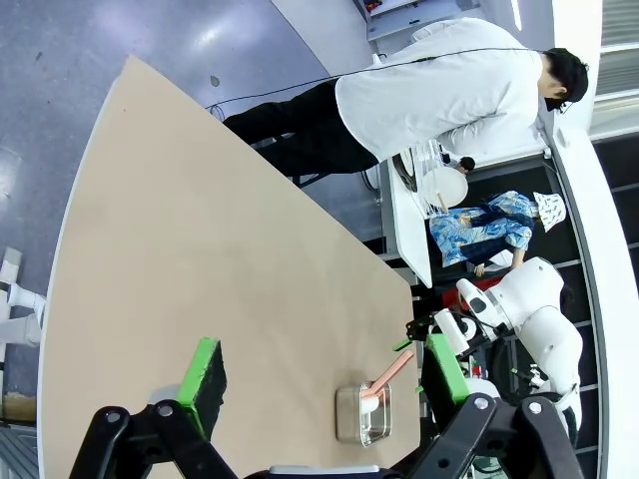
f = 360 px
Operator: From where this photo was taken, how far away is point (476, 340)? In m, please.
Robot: About 0.576 m.
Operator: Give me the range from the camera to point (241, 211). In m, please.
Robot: About 0.505 m.
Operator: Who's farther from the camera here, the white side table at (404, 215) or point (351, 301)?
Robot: The white side table at (404, 215).
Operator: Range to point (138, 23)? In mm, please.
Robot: About 1311 mm.
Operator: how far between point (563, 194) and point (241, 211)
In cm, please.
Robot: About 496.3 cm.
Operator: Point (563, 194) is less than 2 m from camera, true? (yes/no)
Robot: No.
